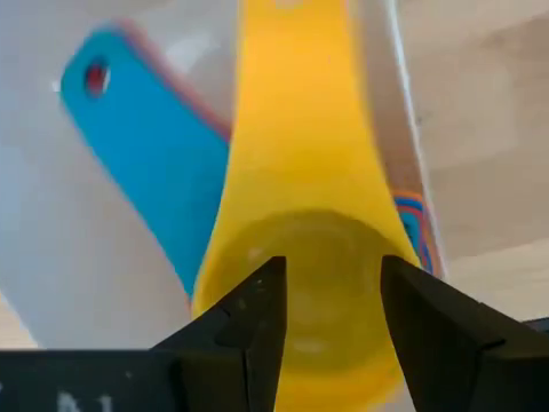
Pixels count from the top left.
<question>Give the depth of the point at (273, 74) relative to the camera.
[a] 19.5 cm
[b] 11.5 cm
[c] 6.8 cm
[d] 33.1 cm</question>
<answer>[b]</answer>
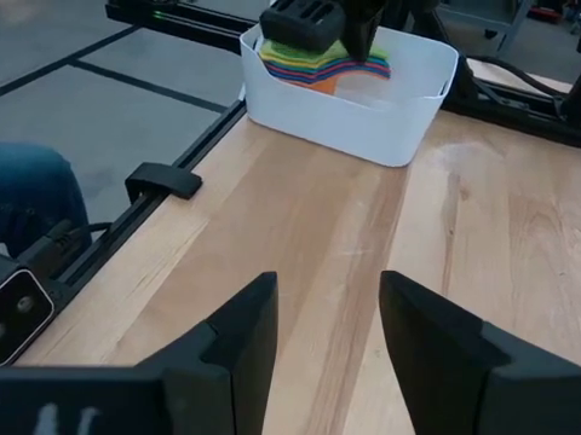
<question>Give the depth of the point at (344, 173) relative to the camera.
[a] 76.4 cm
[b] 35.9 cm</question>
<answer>[b]</answer>
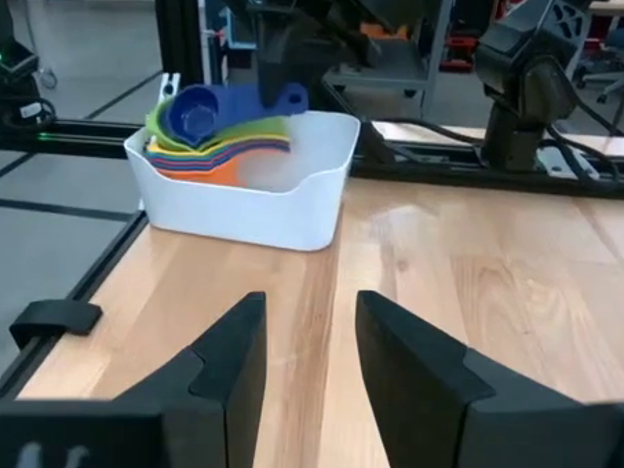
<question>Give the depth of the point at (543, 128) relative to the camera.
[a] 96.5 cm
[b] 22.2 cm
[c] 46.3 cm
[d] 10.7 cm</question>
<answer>[c]</answer>
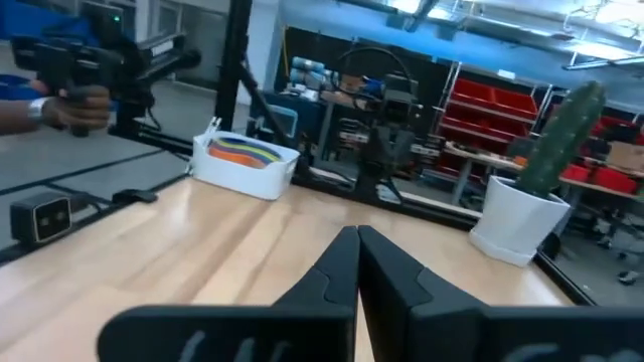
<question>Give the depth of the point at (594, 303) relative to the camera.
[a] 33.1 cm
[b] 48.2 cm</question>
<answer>[b]</answer>
